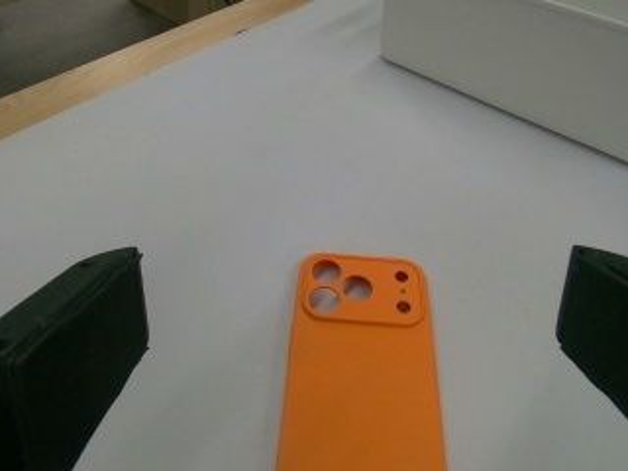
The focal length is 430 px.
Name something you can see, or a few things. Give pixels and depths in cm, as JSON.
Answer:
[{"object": "orange case", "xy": [362, 375], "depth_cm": 20.9}]

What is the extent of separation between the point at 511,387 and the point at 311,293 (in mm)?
114

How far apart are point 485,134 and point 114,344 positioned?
342mm

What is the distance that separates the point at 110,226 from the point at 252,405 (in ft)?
0.500

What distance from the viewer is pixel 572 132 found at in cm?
33.9

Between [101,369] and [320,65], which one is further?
[320,65]

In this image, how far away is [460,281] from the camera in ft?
0.848

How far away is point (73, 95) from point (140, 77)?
0.070 meters

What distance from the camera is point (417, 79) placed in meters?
0.398

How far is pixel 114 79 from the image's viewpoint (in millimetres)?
415

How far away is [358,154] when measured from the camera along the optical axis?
32.9 centimetres

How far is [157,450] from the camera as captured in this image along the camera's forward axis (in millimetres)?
193

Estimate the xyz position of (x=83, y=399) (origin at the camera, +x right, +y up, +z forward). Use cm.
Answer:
(-3.7, -2.6, 6.7)

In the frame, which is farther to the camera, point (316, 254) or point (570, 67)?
point (570, 67)

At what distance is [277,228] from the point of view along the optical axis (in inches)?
10.99

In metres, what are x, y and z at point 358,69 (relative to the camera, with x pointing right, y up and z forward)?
(0.042, 0.159, 0.407)

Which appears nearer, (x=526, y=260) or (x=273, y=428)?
(x=273, y=428)

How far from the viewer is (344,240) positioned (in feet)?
0.904
